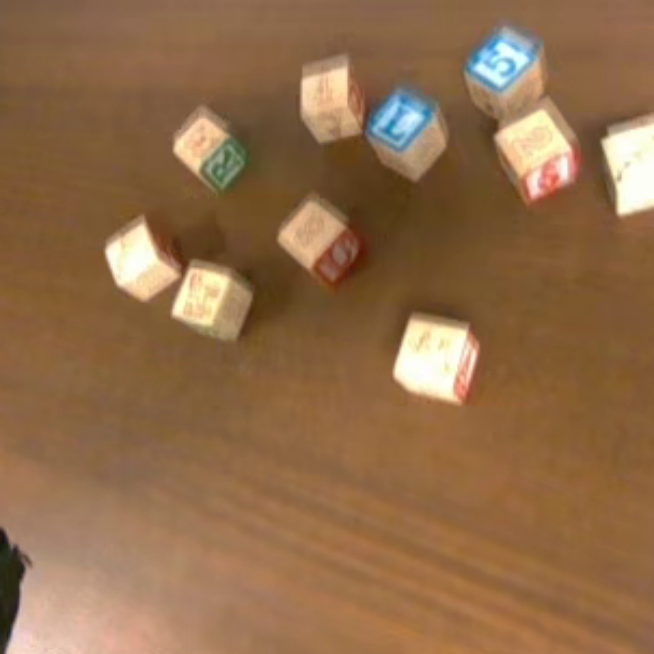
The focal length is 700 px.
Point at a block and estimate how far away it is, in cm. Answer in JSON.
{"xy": [437, 357], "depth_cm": 33.5}
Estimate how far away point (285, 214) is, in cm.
43.5
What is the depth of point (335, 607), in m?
0.34
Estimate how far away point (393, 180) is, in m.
0.42
